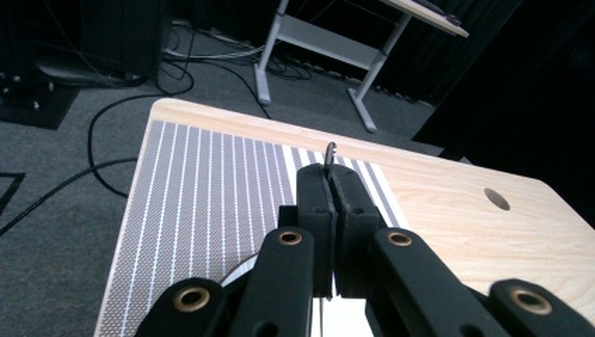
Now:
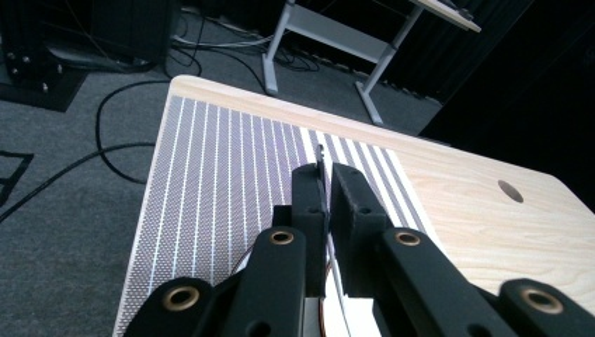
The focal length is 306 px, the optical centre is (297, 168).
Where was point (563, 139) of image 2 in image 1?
[553, 141]
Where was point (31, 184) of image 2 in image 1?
[22, 204]
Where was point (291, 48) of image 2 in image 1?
[283, 57]
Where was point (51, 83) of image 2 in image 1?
[42, 101]
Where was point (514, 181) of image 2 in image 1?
[501, 189]
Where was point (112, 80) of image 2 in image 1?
[104, 96]
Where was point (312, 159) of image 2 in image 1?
[294, 178]
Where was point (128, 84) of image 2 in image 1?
[120, 100]
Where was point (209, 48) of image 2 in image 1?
[201, 60]
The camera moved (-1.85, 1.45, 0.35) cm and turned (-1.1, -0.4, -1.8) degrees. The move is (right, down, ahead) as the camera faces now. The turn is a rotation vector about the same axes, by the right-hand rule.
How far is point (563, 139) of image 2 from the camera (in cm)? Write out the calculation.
Match in image 1: (553, 141)
Lens distortion: small
Corrected for the turn = (553, 141) rotated by (1.1, 0.4, 1.8) degrees = (558, 143)
Shift in x = 558 - 563 = -5 px, too small to triangulate
Depth ≈ 129.2 cm
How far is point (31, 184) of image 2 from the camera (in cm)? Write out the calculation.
Match in image 1: (22, 204)
Lens distortion: small
Corrected for the turn = (22, 204) rotated by (1.1, 0.4, 1.8) degrees = (25, 189)
Shift in x = 25 - 31 = -6 px, too small to triangulate
Depth ≈ 85.7 cm
